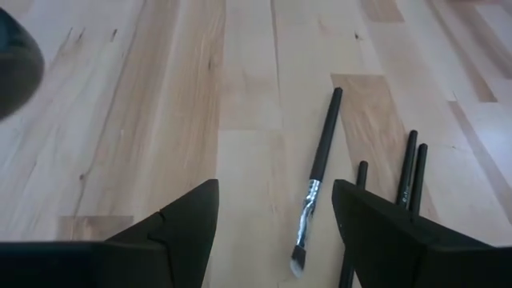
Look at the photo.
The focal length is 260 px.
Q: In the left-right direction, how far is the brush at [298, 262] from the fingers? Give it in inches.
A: Right 0.4 inches
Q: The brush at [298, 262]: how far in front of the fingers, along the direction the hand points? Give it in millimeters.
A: 10 millimeters
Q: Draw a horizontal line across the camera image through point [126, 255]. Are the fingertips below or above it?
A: Above
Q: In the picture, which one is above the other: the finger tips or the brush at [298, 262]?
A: The finger tips
